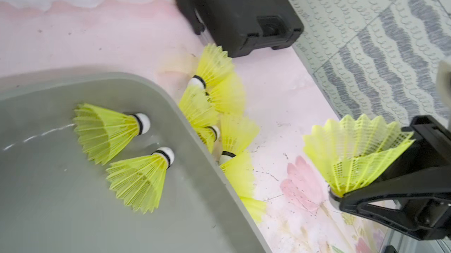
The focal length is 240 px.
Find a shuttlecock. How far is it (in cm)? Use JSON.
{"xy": [107, 129], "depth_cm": 24.4}
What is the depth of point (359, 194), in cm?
18.8
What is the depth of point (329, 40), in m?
0.63
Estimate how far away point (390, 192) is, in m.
0.18
